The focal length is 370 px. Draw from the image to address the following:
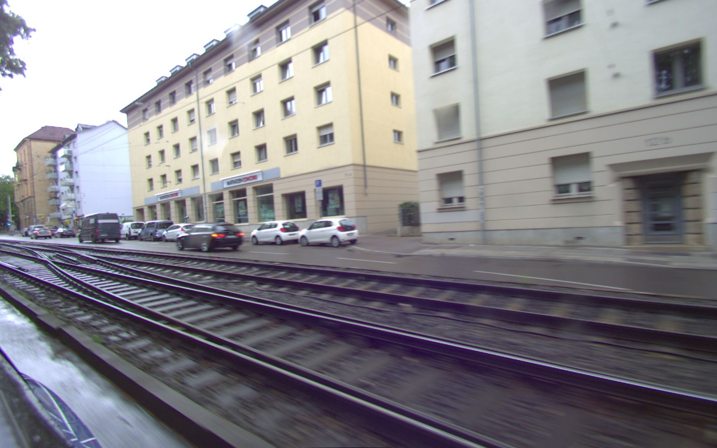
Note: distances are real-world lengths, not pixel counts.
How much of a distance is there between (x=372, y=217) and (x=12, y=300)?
2018cm

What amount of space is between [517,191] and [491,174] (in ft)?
4.15

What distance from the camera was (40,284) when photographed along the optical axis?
10169 mm

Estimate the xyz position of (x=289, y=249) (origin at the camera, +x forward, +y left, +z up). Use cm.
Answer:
(1966, 334, -138)

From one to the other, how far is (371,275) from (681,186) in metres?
11.2

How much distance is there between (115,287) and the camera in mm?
9463

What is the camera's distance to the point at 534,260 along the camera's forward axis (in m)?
11.7

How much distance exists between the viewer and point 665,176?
492 inches

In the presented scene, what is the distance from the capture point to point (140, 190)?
155 feet

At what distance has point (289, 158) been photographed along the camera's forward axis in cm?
2837

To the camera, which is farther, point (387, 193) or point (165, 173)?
point (165, 173)

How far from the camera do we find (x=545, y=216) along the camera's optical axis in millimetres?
14265

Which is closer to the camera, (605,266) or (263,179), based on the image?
(605,266)

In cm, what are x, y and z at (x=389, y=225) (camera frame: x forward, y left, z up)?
(2720, -267, -18)

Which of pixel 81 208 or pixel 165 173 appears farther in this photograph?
pixel 81 208

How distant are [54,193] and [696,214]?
97914mm

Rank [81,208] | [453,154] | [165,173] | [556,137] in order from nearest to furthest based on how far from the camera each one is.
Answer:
[556,137] → [453,154] → [165,173] → [81,208]

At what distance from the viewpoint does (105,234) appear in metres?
31.4

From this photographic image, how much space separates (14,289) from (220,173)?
26.8 meters

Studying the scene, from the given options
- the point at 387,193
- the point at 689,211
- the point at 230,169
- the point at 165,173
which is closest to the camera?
the point at 689,211

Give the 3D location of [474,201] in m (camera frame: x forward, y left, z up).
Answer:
(16.02, -5.25, 0.87)

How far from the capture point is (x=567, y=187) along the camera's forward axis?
1423 centimetres

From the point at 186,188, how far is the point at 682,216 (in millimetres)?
39458
